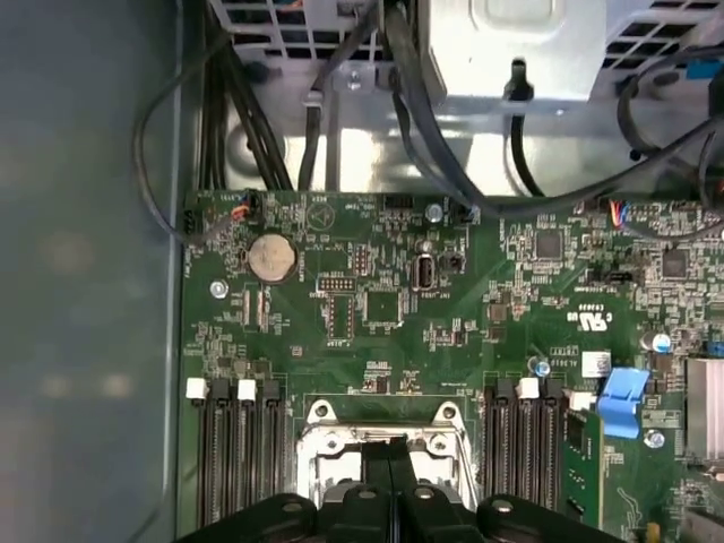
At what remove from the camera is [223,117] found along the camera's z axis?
8.50 inches

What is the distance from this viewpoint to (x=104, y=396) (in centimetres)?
14.3

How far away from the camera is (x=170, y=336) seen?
0.623ft

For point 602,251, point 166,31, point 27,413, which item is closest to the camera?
point 27,413

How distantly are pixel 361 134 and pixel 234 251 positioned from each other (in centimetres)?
8.2

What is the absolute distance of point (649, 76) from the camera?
214 mm

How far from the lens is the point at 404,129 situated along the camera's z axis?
14.3 cm

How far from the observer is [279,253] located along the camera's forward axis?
0.631 ft

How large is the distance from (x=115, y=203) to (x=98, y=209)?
0.010m

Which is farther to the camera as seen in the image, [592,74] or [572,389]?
[572,389]

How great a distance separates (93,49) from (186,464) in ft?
0.528

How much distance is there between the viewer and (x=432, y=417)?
0.197m

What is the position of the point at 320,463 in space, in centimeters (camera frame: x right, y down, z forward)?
(-1.6, 7.9, 19.0)

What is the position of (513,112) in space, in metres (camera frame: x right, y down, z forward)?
(0.044, -0.047, 0.129)

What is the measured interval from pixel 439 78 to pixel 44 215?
10.9 cm

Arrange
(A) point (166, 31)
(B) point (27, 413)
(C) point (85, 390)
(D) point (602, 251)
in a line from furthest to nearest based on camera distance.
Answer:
(D) point (602, 251) > (A) point (166, 31) > (C) point (85, 390) > (B) point (27, 413)

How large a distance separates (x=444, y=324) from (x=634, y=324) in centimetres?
8.6

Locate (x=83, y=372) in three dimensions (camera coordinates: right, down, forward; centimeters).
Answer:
(-8.2, 2.8, 13.1)

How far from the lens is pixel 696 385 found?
0.193 meters

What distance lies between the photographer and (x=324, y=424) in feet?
0.631

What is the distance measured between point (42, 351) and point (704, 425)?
245mm

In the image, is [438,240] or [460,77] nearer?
[460,77]

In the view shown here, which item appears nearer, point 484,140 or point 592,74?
point 592,74
